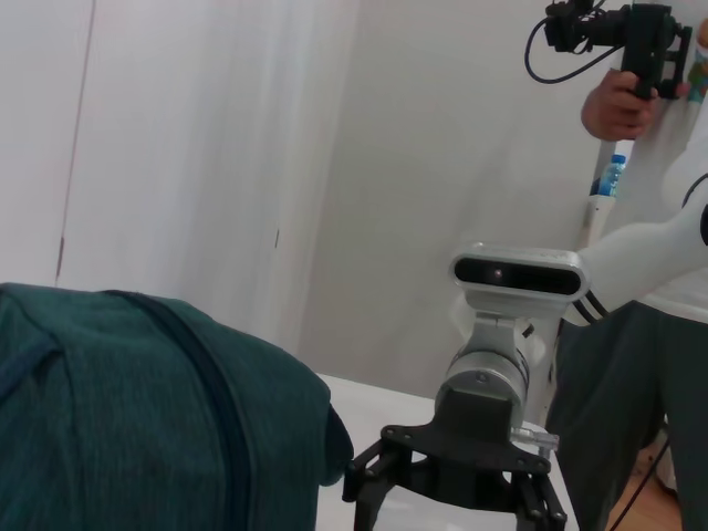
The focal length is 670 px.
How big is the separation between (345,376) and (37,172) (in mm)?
1381

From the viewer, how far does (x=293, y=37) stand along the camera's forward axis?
4.387ft

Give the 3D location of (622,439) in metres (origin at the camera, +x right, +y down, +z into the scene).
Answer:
(0.554, 0.346, 1.370)

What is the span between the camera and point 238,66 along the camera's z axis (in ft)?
3.61

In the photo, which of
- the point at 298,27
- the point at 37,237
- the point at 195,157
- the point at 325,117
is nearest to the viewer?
the point at 37,237

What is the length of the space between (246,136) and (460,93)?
33.59 inches

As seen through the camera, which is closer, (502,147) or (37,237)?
(37,237)

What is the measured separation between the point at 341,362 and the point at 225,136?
3.268ft

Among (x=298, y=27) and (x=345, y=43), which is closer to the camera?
(x=298, y=27)

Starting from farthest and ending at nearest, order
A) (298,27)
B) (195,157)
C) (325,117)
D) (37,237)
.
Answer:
(325,117)
(298,27)
(195,157)
(37,237)

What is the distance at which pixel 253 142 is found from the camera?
1.24m

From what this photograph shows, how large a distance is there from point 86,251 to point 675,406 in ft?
3.48

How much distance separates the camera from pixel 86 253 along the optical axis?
2.576 ft

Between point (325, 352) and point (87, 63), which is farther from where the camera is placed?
point (325, 352)

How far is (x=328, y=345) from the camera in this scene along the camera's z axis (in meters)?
1.95

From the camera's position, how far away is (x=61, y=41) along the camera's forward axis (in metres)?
0.67

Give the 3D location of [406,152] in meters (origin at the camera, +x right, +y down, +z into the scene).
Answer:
(0.165, -0.323, 1.871)

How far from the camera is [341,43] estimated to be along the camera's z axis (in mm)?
1700

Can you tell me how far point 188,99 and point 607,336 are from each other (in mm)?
951

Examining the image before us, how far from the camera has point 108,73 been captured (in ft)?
2.48

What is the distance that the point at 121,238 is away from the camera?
0.85 meters

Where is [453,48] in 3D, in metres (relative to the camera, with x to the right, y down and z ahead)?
(0.286, -0.596, 1.833)

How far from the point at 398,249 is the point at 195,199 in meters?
0.94
